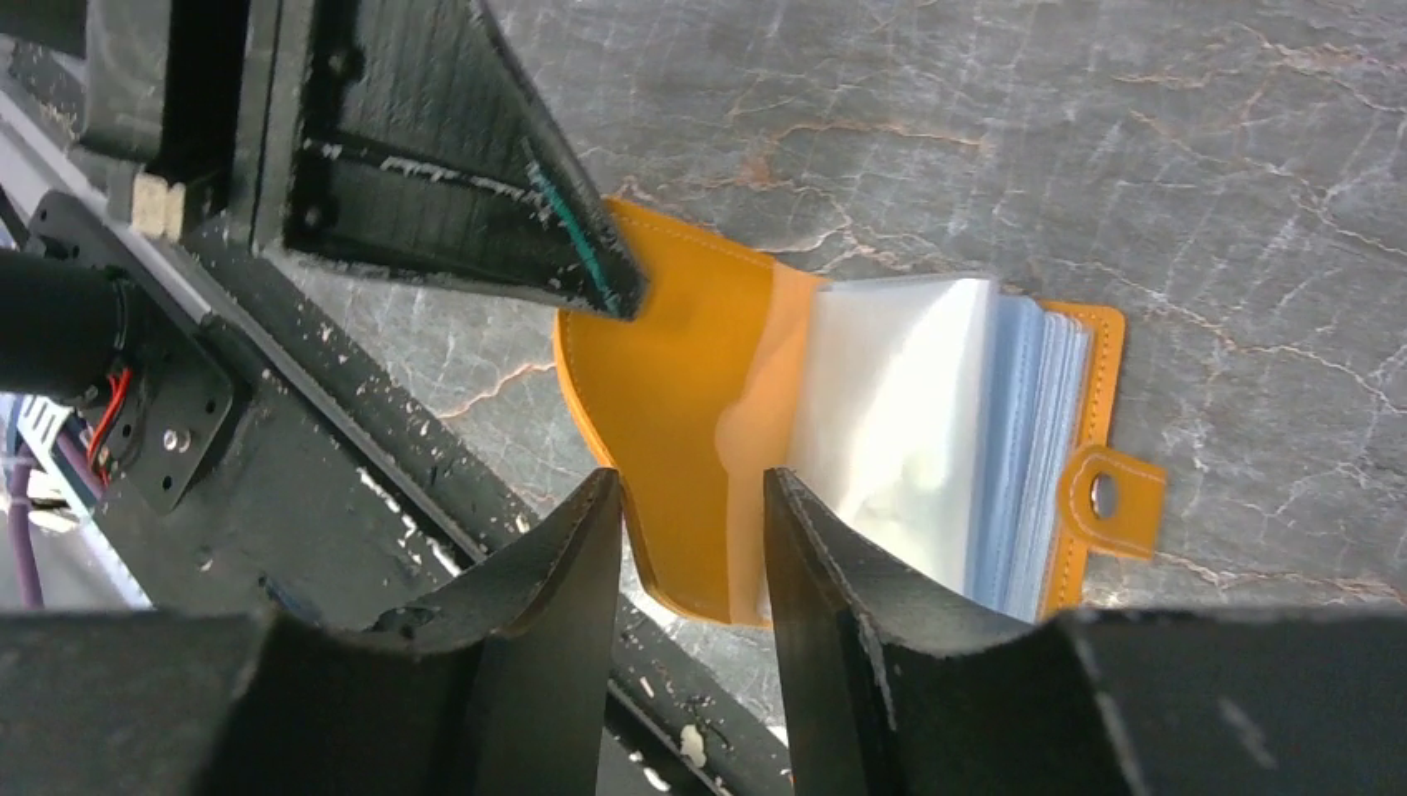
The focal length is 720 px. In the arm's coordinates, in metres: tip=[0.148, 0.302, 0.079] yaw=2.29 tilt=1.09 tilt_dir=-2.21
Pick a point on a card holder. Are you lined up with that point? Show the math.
Card holder: at (681, 380)
Going straight down, the gripper lands at: (784, 494)
Gap right in the image ≈ -0.017 m
Gap up in the image ≈ 0.028 m
Image right, in the arm's axes = (cos(yaw), sin(yaw)) = (cos(2.29), sin(2.29)) = (-0.659, 0.752)
Image up, in the arm's axes = (-sin(yaw), cos(yaw)) = (-0.752, -0.659)
Move = gap right × image right + gap up × image up = -0.017 × (-0.659, 0.752) + 0.028 × (-0.752, -0.659) = (-0.010, -0.031) m
Target = tip + move = (0.148, 0.302) + (-0.010, -0.031) = (0.138, 0.271) m
Distance to move = √((-0.010)² + (-0.031)²) = 0.033 m
Lined up (within 0.02 m)? 0.033 ≥ 0.02, so no
